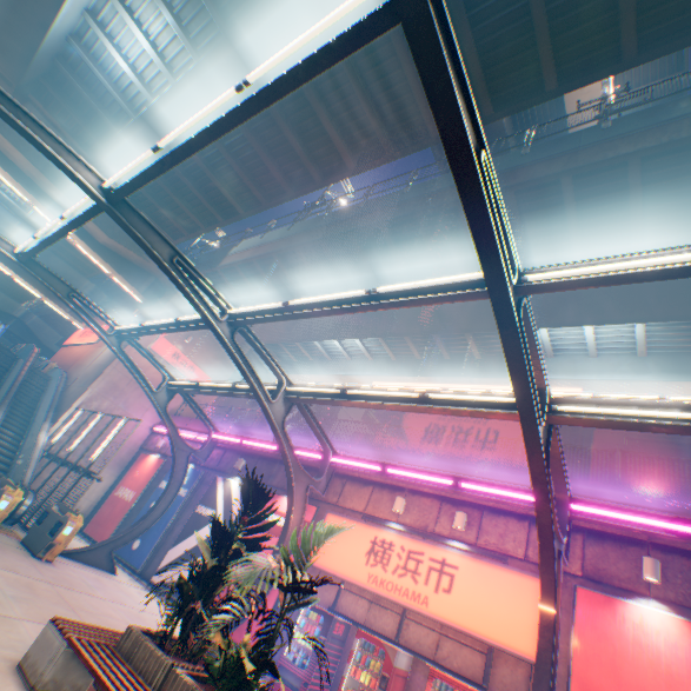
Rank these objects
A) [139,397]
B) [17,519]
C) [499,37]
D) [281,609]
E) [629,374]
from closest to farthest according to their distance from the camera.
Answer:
[281,609] < [499,37] < [17,519] < [629,374] < [139,397]

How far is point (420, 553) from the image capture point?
999cm

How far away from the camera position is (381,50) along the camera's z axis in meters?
11.4

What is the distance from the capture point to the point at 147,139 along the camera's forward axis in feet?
52.4

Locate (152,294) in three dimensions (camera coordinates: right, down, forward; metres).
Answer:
(-12.39, -3.23, 24.74)

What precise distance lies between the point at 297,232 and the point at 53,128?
43.3 feet

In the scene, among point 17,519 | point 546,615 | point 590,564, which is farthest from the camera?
point 17,519

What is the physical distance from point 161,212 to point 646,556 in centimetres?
2544

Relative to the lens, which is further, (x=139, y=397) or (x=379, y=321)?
(x=139, y=397)

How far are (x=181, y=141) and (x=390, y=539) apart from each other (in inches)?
644

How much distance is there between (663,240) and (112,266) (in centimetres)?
2672

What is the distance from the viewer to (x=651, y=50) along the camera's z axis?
357 inches

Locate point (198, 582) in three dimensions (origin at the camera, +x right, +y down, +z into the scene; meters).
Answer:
(-2.28, 3.68, 5.87)

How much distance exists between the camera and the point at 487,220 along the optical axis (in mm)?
4580

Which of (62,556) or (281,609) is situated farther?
(62,556)

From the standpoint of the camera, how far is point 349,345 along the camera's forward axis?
24.7 m

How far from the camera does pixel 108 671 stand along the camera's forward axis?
15.1ft

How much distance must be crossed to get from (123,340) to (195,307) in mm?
7079

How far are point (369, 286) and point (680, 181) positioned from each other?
493 inches

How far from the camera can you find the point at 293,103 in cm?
1378

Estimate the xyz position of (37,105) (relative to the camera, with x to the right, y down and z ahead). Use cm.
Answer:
(-1534, -1195, 1950)

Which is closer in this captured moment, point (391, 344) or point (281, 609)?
point (281, 609)

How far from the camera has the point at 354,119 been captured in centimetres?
1355
